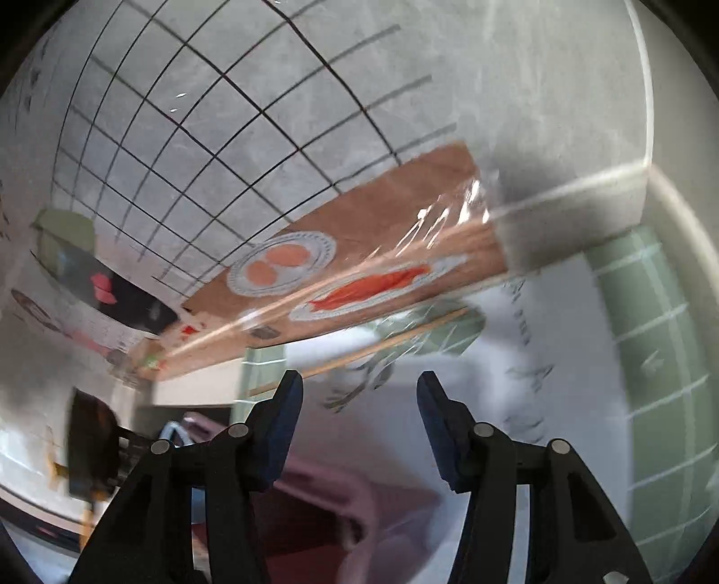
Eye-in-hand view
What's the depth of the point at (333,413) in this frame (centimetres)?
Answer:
Roughly 22.4 cm
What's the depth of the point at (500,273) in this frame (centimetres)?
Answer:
Roughly 19.0 cm
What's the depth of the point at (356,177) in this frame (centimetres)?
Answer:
Roughly 15.5 cm
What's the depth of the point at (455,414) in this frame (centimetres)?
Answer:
Roughly 8.5 cm
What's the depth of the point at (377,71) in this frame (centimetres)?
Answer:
Roughly 9.8 cm
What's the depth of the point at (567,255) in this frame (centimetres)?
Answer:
Roughly 16.3 cm
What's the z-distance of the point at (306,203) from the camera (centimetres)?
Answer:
Roughly 17.1 cm
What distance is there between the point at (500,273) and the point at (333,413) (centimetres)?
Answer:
Roughly 17.7 cm
